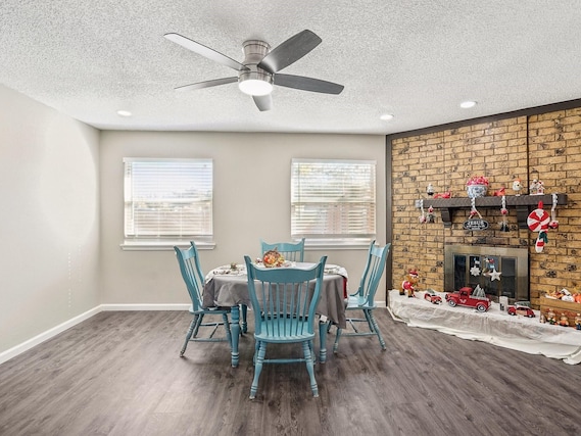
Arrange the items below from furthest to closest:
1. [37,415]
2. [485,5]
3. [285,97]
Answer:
[285,97] > [37,415] > [485,5]

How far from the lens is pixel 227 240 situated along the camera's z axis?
487cm

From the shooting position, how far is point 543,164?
3638 millimetres

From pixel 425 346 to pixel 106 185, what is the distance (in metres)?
4.50

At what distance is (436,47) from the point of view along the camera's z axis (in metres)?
2.43

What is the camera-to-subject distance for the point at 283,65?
7.06 feet

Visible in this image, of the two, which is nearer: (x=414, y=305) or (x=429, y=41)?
(x=429, y=41)

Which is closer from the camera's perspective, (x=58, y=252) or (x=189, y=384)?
(x=189, y=384)

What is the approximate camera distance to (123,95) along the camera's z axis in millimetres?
3470

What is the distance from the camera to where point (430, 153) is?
4531 mm

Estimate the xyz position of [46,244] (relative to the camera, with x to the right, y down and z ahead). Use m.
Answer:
(-2.60, 0.28, 3.77)

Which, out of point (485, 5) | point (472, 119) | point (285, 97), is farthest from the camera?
point (472, 119)

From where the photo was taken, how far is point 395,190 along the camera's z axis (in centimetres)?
484

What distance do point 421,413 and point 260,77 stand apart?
2458 millimetres

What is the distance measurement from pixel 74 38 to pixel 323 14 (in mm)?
1695

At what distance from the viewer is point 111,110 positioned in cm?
395

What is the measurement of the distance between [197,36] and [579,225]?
399 cm

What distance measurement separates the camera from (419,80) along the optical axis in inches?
118

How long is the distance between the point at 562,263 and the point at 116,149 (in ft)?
18.5

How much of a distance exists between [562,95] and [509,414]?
9.95 ft

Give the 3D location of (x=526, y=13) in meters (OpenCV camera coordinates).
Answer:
(1.42, -1.23, 2.01)

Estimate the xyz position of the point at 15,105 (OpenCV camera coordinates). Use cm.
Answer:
(-259, -106, 335)

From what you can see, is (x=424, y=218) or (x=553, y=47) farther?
(x=424, y=218)
